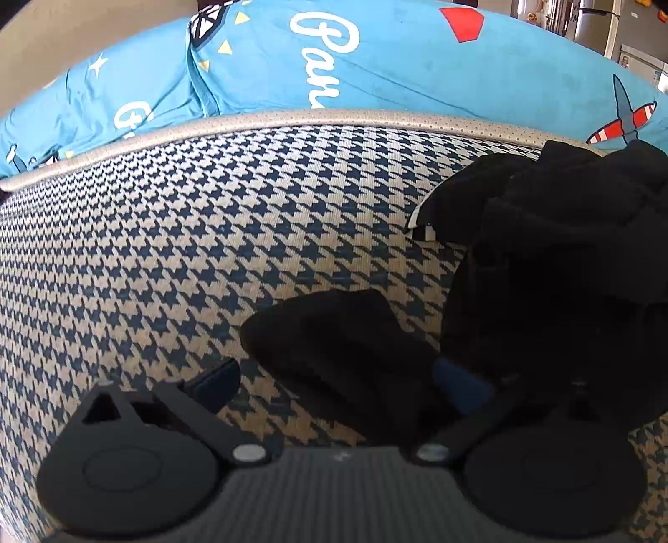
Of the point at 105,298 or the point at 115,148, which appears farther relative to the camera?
the point at 115,148

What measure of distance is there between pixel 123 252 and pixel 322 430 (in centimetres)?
22.6

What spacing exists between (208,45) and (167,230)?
26.1 centimetres

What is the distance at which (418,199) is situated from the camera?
0.243 metres

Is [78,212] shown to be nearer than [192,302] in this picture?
No

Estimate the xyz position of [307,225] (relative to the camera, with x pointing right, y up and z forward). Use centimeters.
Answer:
(-2.5, 4.7, 23.1)

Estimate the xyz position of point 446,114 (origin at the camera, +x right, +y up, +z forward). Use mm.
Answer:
(132, 216, 329)

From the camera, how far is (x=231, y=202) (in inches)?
9.81

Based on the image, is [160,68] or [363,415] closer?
[363,415]

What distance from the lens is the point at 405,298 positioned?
196mm

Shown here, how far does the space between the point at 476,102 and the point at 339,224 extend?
267 millimetres

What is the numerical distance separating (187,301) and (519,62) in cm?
45.4

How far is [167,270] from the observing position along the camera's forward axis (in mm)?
214

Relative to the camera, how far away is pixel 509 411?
0.233 feet

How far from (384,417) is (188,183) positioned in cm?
27.2

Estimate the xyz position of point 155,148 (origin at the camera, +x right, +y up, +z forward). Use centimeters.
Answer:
(-24.4, 18.4, 32.5)

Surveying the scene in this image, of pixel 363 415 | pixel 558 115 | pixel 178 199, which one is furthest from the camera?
pixel 558 115

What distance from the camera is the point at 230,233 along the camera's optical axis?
23.1 cm

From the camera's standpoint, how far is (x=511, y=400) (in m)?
0.076

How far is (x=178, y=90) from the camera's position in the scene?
311 millimetres

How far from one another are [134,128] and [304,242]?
359 millimetres

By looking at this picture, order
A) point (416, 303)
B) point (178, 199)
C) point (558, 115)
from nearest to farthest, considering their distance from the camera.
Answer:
point (416, 303)
point (178, 199)
point (558, 115)

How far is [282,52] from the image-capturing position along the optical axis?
0.949ft
